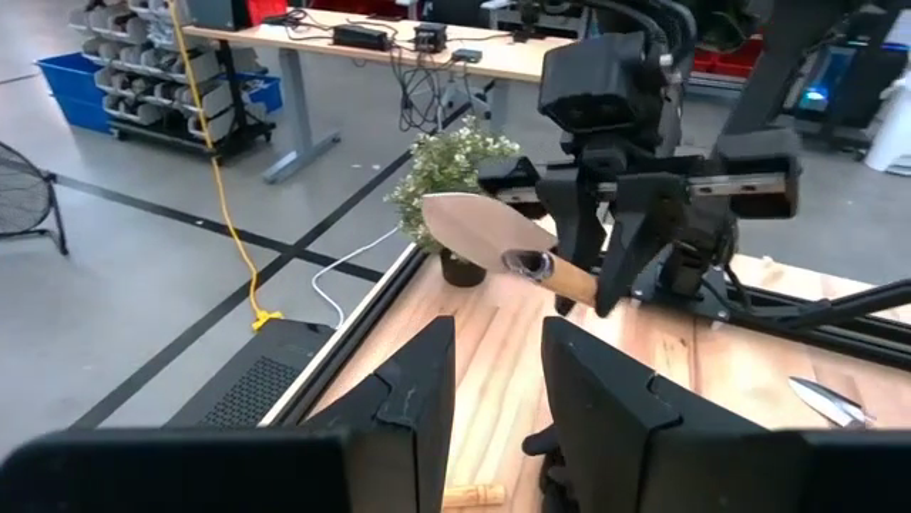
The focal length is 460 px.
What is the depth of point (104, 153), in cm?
283.3
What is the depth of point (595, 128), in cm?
26.7
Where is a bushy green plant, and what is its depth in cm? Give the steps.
Pixel: (447, 154)
Endpoints: (401, 228), (481, 128)
Apparent size = √((481 − 401)² + (228 − 128)²) = 128 px
Real size ≈ 15.8 cm
Distance = focal length × real size ÷ apparent size = 460 × 15.8 ÷ 128 = 56.8 cm
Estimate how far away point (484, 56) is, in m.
1.98
